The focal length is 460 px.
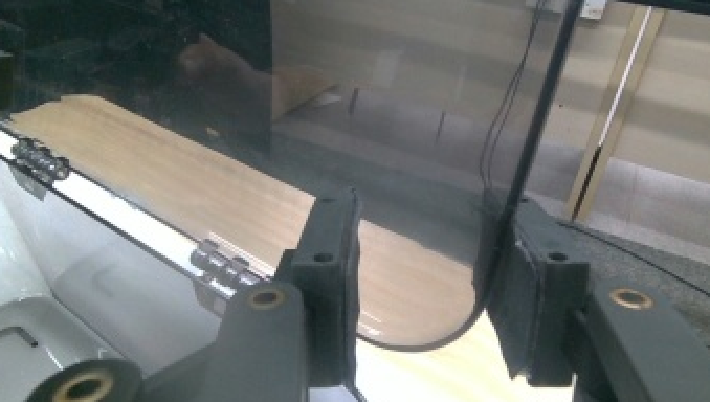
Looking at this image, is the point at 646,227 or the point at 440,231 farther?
the point at 646,227

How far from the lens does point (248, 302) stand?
0.221ft

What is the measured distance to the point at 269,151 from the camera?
0.459ft

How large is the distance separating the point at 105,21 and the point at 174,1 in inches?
1.72

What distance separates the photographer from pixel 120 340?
0.214 m

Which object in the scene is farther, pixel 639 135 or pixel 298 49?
pixel 639 135

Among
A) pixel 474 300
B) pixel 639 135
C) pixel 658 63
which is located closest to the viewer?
pixel 474 300

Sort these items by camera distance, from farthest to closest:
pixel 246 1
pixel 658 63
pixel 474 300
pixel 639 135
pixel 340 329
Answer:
pixel 639 135 > pixel 658 63 > pixel 246 1 > pixel 474 300 > pixel 340 329

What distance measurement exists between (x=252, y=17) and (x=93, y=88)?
0.097 meters

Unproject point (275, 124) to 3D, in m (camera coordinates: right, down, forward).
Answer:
(-0.023, -0.022, 0.134)

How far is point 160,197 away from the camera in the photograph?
0.174m

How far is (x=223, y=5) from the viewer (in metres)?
0.131

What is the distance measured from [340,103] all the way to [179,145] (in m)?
0.082

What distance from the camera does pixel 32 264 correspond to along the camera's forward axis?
0.237m

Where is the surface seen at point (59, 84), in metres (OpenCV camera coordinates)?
(-0.121, -0.048, 0.192)

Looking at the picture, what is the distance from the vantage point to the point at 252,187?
0.149 meters

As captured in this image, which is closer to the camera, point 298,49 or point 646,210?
point 298,49

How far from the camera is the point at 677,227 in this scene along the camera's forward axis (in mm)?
1330

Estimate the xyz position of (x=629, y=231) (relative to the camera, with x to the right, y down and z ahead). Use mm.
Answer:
(826, 91, 1321)

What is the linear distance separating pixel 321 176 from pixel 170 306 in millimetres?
78

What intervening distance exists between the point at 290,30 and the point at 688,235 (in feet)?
5.130

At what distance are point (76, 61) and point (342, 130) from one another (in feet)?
0.435

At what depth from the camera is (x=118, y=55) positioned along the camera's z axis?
0.173 m
